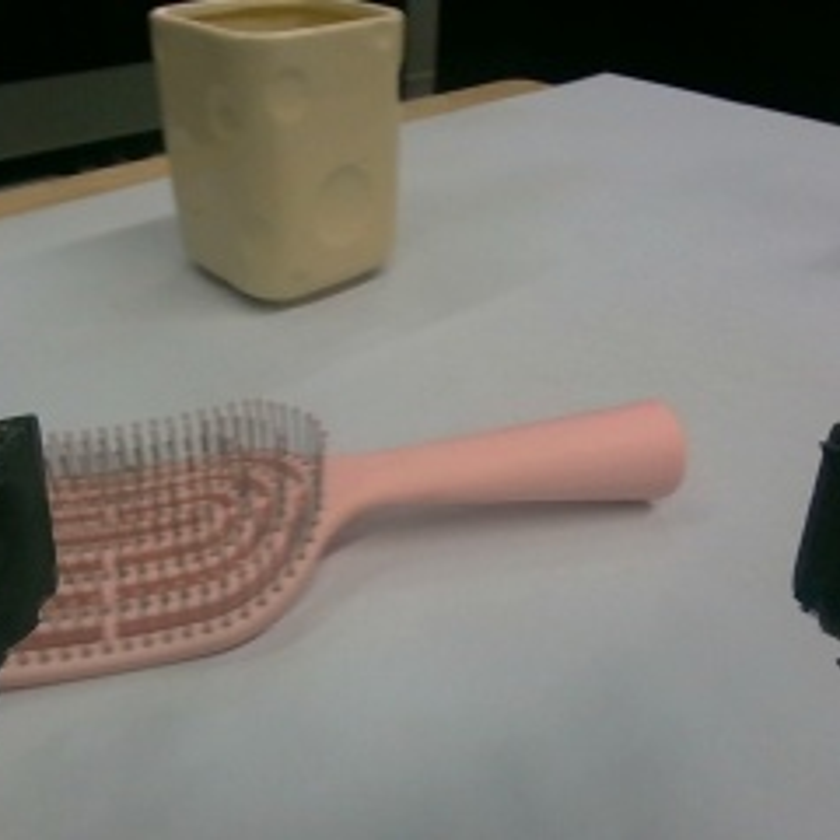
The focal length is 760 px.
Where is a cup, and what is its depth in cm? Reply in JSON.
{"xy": [278, 68], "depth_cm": 27.1}
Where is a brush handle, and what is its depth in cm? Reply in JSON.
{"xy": [603, 456], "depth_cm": 21.8}
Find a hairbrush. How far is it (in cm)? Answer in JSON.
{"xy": [208, 502], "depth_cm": 22.0}
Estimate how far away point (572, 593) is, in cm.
20.9
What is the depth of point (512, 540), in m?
0.225
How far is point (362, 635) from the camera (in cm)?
19.7
